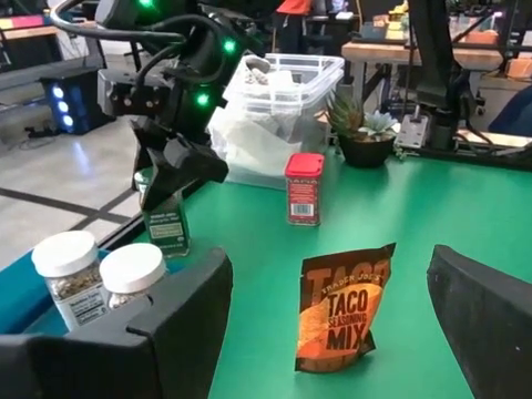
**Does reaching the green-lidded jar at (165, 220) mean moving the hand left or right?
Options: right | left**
left

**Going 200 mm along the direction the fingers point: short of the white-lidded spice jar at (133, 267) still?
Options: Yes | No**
No

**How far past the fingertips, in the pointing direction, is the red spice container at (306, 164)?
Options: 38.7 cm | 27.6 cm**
38.7 cm

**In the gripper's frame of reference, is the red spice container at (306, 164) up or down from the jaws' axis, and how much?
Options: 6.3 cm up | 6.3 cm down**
6.3 cm down

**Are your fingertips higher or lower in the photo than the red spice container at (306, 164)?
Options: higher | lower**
lower

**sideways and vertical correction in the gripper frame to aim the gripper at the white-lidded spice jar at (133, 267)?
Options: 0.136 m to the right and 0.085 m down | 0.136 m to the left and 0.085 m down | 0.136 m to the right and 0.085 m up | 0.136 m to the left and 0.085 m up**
0.136 m to the left and 0.085 m down

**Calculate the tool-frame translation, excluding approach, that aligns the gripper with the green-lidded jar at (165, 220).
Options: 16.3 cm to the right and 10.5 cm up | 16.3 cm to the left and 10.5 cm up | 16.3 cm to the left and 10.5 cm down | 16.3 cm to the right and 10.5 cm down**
16.3 cm to the left and 10.5 cm down

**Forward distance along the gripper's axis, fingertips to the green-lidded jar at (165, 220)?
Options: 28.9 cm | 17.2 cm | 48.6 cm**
28.9 cm

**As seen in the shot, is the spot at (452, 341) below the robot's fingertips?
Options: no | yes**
yes

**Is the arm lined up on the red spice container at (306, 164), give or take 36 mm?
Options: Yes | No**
No

